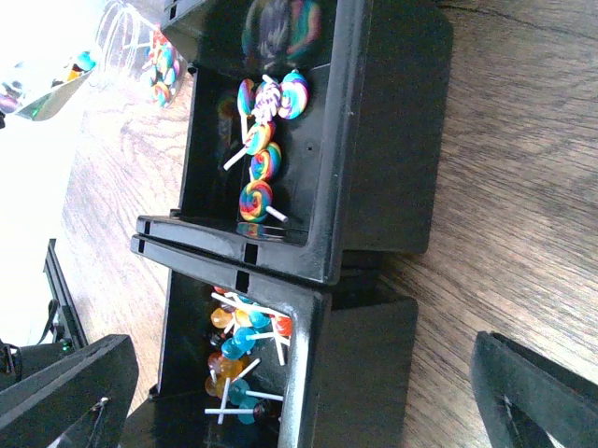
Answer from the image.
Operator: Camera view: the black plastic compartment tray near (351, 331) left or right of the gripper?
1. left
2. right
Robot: 2
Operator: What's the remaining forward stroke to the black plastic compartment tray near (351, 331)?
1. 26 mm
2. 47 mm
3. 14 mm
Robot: 1
